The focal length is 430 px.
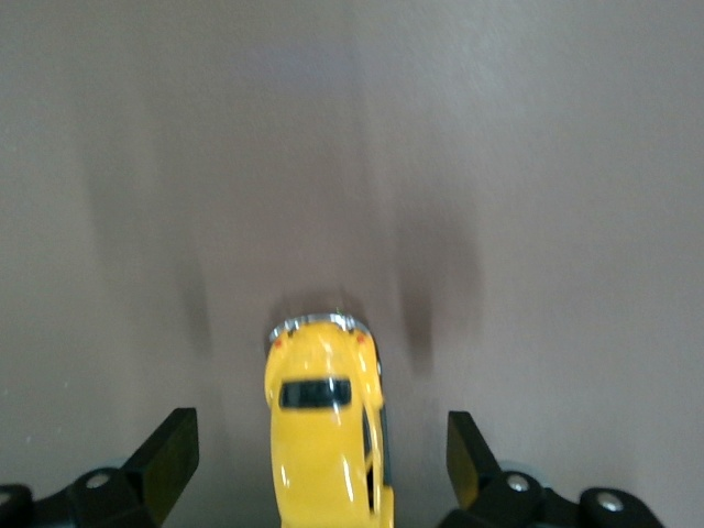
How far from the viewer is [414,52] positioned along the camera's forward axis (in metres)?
0.157

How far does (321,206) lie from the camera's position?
0.550 ft

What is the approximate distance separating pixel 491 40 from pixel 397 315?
0.109 m

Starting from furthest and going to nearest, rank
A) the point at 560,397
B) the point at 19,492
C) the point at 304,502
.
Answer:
1. the point at 560,397
2. the point at 304,502
3. the point at 19,492

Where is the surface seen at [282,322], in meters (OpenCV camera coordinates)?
(-0.030, 0.023, 0.175)

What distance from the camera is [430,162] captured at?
16.2 cm

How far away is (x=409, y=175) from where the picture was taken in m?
0.163

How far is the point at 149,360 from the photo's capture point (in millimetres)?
182

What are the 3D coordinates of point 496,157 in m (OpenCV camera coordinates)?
(0.054, -0.041, 0.160)

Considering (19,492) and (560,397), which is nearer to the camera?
(19,492)

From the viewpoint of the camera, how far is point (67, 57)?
16.8 cm

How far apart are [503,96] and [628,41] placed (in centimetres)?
4.7

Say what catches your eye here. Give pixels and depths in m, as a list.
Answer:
- car (327, 439): 0.146 m

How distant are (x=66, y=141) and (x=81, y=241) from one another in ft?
0.135

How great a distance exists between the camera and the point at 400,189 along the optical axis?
0.164 metres

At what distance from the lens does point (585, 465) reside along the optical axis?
17.3 cm

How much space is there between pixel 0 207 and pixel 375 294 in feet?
0.533

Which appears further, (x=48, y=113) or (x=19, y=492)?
(x=48, y=113)
